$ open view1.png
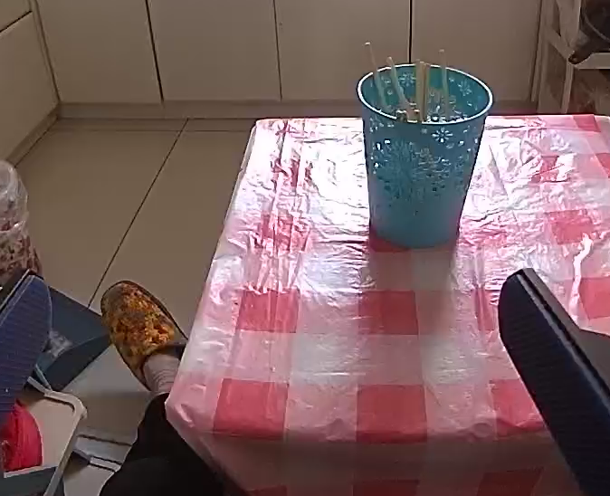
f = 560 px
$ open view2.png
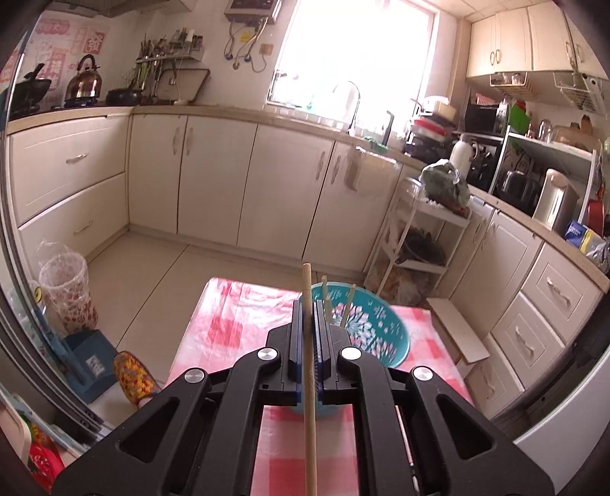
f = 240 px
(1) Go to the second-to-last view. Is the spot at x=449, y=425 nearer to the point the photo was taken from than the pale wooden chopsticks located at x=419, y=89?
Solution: yep
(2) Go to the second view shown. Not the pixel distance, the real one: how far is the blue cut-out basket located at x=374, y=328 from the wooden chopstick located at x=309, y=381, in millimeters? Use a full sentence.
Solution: A straight line from the blue cut-out basket located at x=374, y=328 to the wooden chopstick located at x=309, y=381 would be 197 mm long.
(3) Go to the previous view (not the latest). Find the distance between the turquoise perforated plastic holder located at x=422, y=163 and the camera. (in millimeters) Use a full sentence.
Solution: The depth of the turquoise perforated plastic holder located at x=422, y=163 is 506 mm.
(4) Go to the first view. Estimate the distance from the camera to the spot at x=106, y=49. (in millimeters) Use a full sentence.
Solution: The depth of the spot at x=106, y=49 is 1526 mm.
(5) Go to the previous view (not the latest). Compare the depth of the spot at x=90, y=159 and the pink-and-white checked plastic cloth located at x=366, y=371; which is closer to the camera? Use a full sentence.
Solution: The spot at x=90, y=159 and the pink-and-white checked plastic cloth located at x=366, y=371 differ in depth, and the closer of them is the pink-and-white checked plastic cloth located at x=366, y=371.
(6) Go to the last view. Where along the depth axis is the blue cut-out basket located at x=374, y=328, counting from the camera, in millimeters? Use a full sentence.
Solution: From where the picture was taken, the blue cut-out basket located at x=374, y=328 is about 278 mm away.
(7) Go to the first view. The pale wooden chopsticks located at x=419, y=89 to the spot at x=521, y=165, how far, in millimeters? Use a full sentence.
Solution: Going straight from the pale wooden chopsticks located at x=419, y=89 to the spot at x=521, y=165 covers 212 mm.
